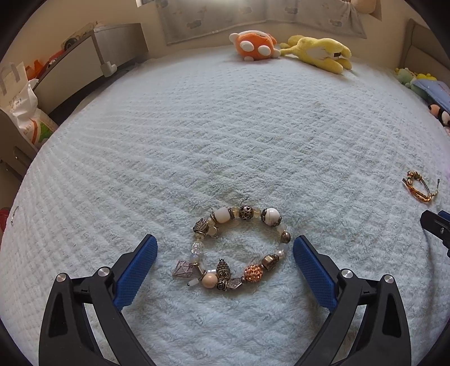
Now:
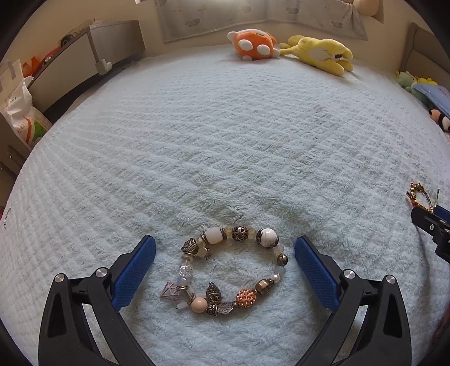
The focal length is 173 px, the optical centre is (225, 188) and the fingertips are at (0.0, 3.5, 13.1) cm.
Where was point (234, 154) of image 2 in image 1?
[240, 146]
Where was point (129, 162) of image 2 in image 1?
[142, 155]
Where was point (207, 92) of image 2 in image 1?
[212, 91]
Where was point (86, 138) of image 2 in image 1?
[96, 136]
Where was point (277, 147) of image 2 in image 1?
[278, 139]
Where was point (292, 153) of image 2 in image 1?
[292, 144]
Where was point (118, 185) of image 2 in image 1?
[132, 176]
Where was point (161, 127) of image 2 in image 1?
[171, 123]
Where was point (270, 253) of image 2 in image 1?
[273, 232]
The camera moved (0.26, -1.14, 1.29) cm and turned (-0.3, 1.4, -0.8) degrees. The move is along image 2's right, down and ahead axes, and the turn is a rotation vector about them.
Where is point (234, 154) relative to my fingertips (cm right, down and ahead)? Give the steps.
Same point in image 1: (240, 146)
Lens distortion: small
Without the rotation = (240, 146) rotated by (0.3, -1.4, 0.8) degrees = (236, 145)
Shift in y = 145 - 154 = -9 px, too small to triangulate
Depth by eye: about 14.8 cm
Right of the camera = (x - centre x) * depth / focal length = (234 - 225) * 14.8 / 173 = 0.8 cm
Down from the camera = (y - centre y) * depth / focal length = (154 - 188) * 14.8 / 173 = -2.9 cm
From the fingertips = (right, down, depth) - fingertips = (0.8, -2.9, 14.8) - (0.0, 3.5, 13.1) = (0.8, -6.4, 1.7) cm
Between the fingers? no
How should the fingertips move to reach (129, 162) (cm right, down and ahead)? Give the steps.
Same point in image 1: (142, 155)
Lens distortion: large, but it mostly cancels out here
Without the rotation = (142, 155) rotated by (0.3, -1.4, 0.8) degrees = (137, 152)
Shift in y = 152 - 162 = -10 px
Pixels from centre = 152 - 188 = -36 px
Depth = (focal length * move down - pixels from centre * move ahead) / shift = (173 * (-1.14) - (-36) * 1.29) / (-10) = (-197.22 - (-46.44)) / (-10) = -150.78 / (-10) = 15.1 cm
Right of the camera: about -9.5 cm
Down from the camera: about -2.6 cm
From the fingertips = (right, down, depth) - fingertips = (-9.5, -2.6, 15.1) - (0.0, 3.5, 13.1) = (-9.5, -6.1, 2.0) cm
Between the fingers? no
